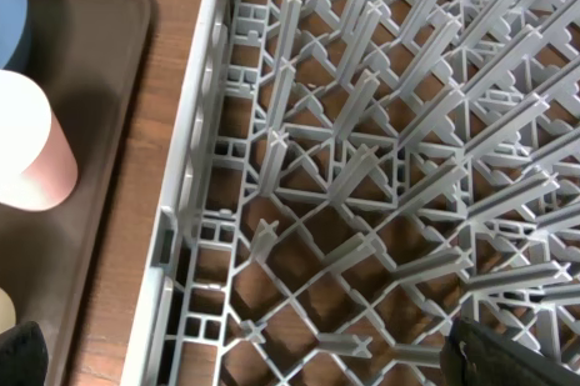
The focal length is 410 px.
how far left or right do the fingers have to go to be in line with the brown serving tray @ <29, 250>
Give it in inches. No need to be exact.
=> 6 in left
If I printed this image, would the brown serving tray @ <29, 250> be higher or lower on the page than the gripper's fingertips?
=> higher
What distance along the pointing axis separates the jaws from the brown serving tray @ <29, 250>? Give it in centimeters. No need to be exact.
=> roughly 18 cm
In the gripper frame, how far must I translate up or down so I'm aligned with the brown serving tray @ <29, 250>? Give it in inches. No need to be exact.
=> 3 in down
